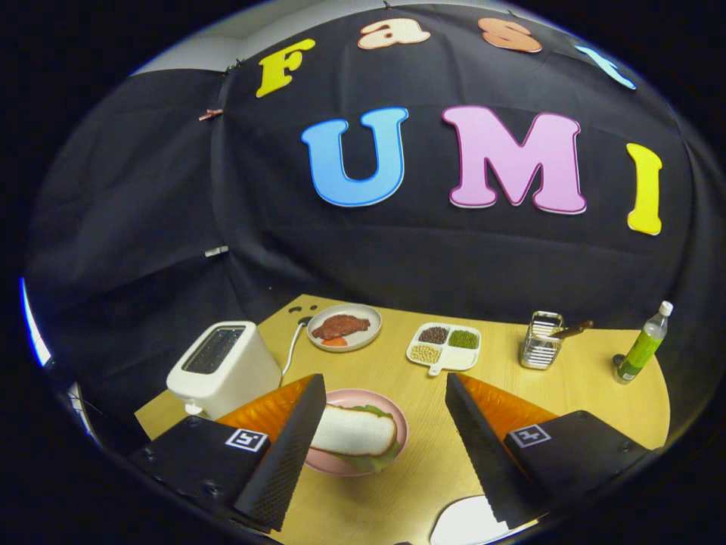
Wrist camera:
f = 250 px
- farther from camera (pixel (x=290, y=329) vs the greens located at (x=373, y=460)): Pixel (x=290, y=329).
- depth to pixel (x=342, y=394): 387mm.
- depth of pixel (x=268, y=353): 433mm.
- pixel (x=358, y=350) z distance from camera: 545mm.
